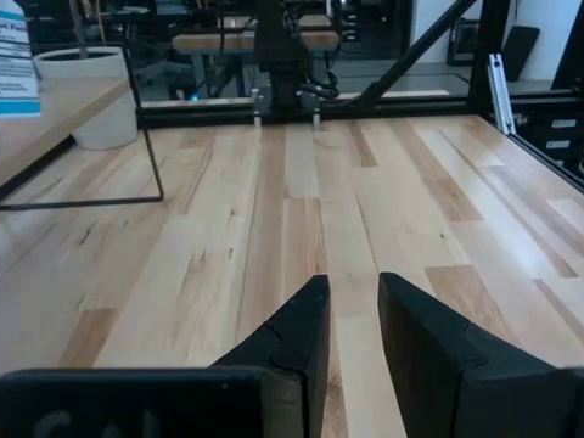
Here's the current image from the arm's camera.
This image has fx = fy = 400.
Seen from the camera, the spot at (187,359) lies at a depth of 28.9 centimetres.
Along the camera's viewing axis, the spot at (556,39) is 282.6 centimetres out.
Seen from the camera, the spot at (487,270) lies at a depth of 34.8 centimetres.
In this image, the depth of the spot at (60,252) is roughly 41.7 centimetres.
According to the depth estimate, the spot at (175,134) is 71.6 centimetres from the camera.
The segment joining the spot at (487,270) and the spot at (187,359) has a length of 26.6 centimetres.
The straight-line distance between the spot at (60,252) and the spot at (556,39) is 356.0 centimetres.
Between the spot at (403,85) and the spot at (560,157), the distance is 35.4 centimetres.
